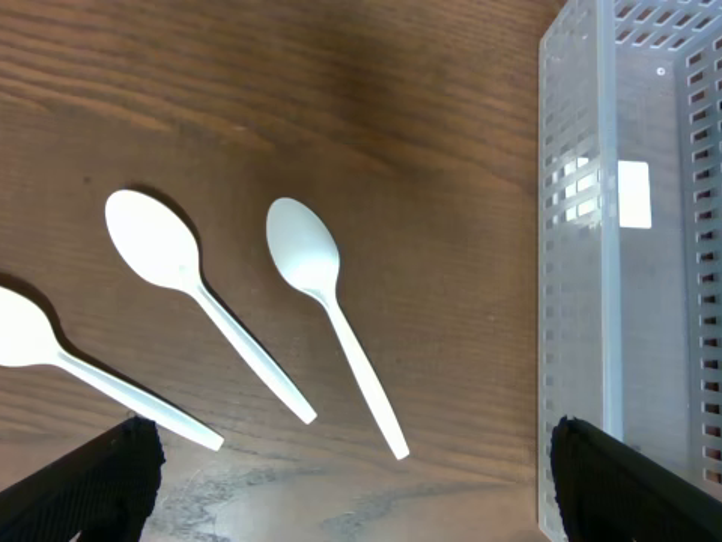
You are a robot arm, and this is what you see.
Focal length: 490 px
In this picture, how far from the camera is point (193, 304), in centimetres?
28.2 centimetres.
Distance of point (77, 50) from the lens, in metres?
0.290 metres.
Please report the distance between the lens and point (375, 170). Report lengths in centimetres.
30.8 centimetres.
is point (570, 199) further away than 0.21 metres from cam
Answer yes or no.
Yes.
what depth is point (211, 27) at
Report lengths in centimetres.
30.4 centimetres.
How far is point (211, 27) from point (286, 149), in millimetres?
92 millimetres.
